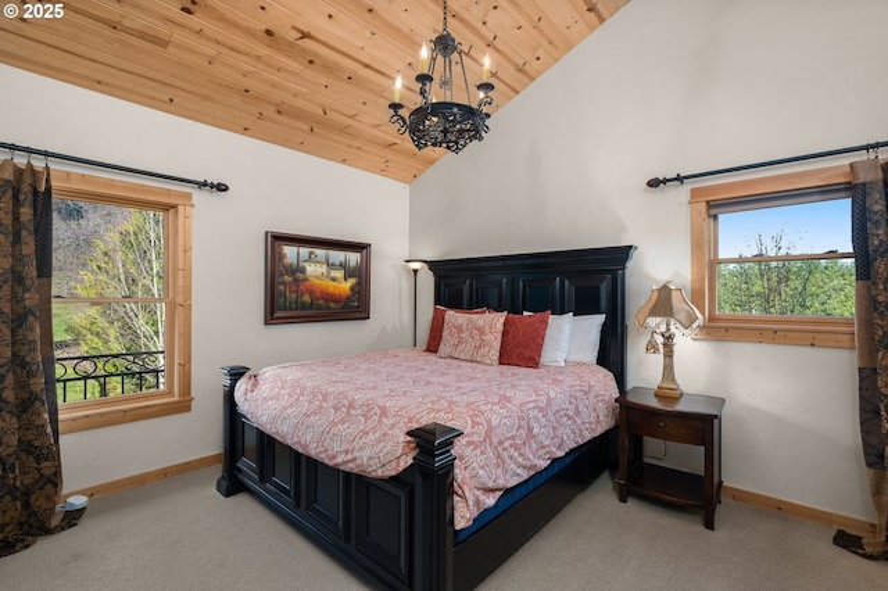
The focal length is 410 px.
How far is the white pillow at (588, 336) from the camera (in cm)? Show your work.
Opposite edges: (588, 314), (582, 363)
Physical size ~ 37.0 cm
Size in the image = sqrt((588 - 582)**2 + (363 - 314)**2) = 49 px
Distance = focal length * physical size / size in the image = 410 * 37.0 / 49 = 309.6 cm
